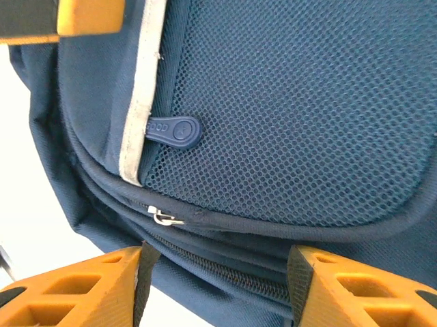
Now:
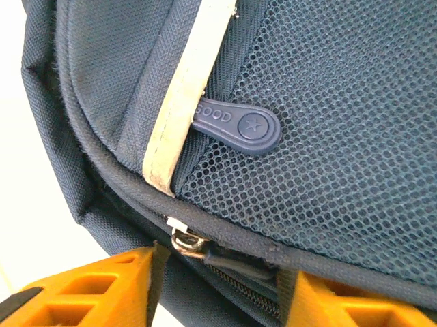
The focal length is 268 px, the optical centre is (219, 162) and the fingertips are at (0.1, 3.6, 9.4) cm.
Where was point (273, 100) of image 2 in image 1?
[195, 109]
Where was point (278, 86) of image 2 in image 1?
[198, 98]
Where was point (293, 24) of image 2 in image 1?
[201, 50]
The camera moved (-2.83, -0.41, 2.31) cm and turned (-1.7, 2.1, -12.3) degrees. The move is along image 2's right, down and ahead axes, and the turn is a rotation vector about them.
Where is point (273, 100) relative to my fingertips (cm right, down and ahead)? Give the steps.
In image 1: (195, 109)
Lens distortion: small
Without the rotation = (195, 109) rotated by (1.7, -2.1, 12.3) degrees = (198, 96)
Shift in x = 198 - 273 = -75 px
Pixels from centre = 198 - 219 = -21 px
Depth = (focal length * move right - pixels from centre * move ahead) / shift = (268 * (-2.83) - (-21) * 2.31) / (-75) = (-758.44 - (-48.51)) / (-75) = -709.93 / (-75) = 9.5 cm
Right of the camera = (x - centre x) * depth / focal length = (273 - 219) * 9.5 / 268 = 1.9 cm
Down from the camera = (y - centre y) * depth / focal length = (100 - 162) * 9.5 / 268 = -2.2 cm
From the fingertips = (right, down, depth) - fingertips = (1.9, -2.2, 9.5) - (0.1, 3.6, 9.4) = (1.8, -5.8, 0.1) cm
If I closed now, would that point be between the fingertips? no
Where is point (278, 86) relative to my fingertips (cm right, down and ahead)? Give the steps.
In image 1: (198, 98)
Lens distortion: small
Without the rotation = (198, 98) rotated by (1.7, -2.1, 12.3) degrees = (203, 85)
Shift in x = 203 - 278 = -75 px
Pixels from centre = 203 - 219 = -16 px
Depth = (focal length * move right - pixels from centre * move ahead) / shift = (268 * (-2.83) - (-16) * 2.31) / (-75) = (-758.44 - (-36.96)) / (-75) = -721.48 / (-75) = 9.6 cm
Right of the camera = (x - centre x) * depth / focal length = (278 - 219) * 9.6 / 268 = 2.1 cm
Down from the camera = (y - centre y) * depth / focal length = (86 - 162) * 9.6 / 268 = -2.7 cm
From the fingertips = (right, down, depth) - fingertips = (2.1, -2.7, 9.6) - (0.1, 3.6, 9.4) = (2.0, -6.3, 0.2) cm
If I closed now, would that point be between the fingertips? no
